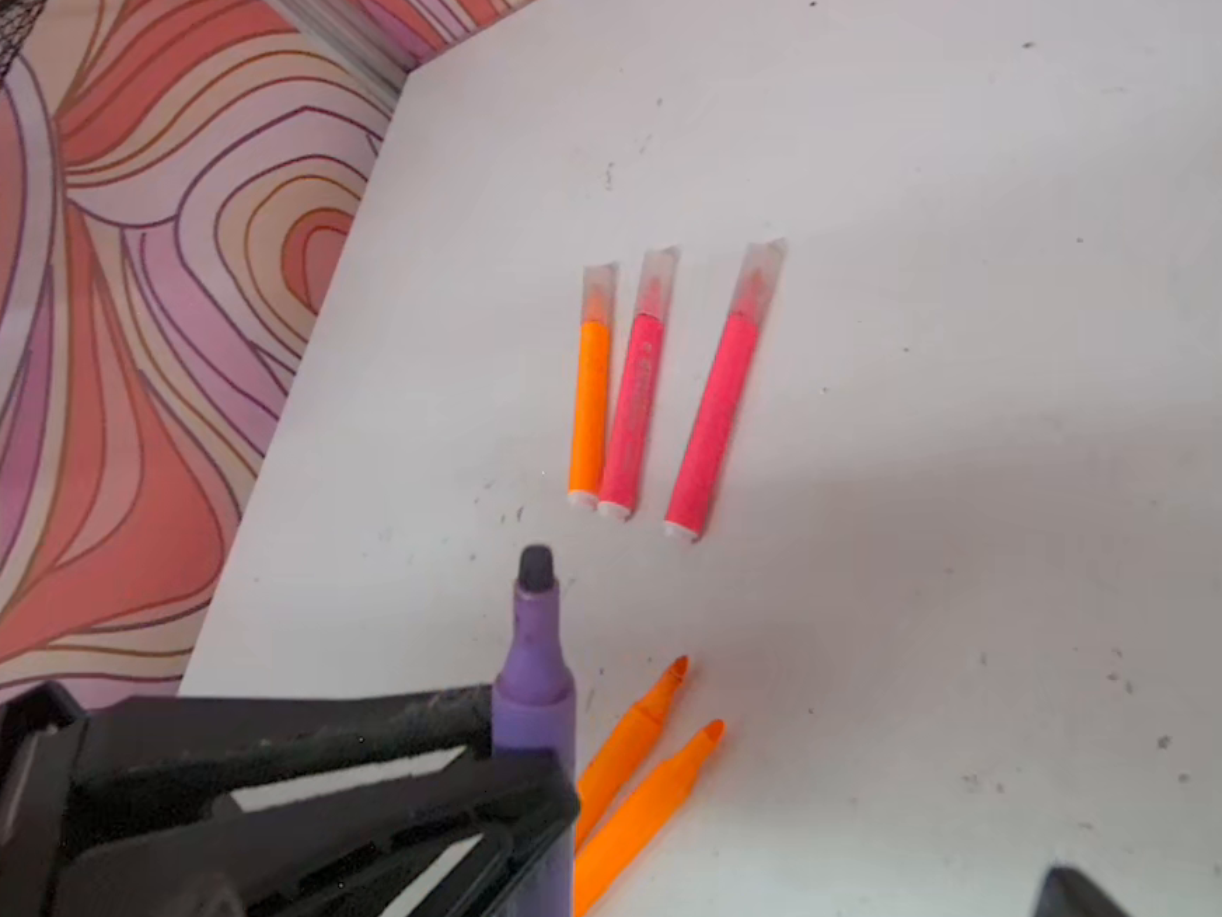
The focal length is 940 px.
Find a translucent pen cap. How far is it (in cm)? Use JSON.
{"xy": [594, 274], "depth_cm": 53.0}
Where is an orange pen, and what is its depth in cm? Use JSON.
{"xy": [660, 794], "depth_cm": 35.5}
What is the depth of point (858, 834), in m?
0.310
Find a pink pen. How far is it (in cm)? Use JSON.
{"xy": [706, 449], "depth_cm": 41.6}
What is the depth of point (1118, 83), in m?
0.373
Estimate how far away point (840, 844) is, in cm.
31.3
